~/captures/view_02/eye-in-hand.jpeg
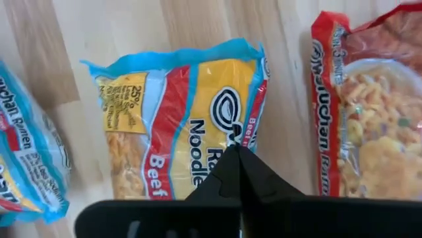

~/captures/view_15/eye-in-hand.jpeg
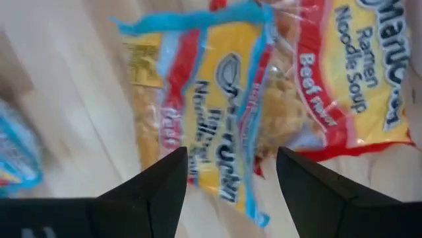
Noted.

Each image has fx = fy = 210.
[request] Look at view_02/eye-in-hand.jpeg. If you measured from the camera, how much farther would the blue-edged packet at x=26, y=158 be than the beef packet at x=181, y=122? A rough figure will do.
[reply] approx. 4 cm
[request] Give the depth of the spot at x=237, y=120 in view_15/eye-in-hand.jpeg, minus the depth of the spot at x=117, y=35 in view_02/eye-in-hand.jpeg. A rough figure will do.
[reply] -3 cm
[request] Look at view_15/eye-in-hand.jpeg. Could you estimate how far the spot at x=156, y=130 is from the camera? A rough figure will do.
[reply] approx. 15 cm
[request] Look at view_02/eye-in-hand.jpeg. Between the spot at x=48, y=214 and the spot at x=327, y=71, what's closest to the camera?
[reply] the spot at x=327, y=71
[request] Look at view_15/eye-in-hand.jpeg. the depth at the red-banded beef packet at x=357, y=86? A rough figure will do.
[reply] approx. 13 cm
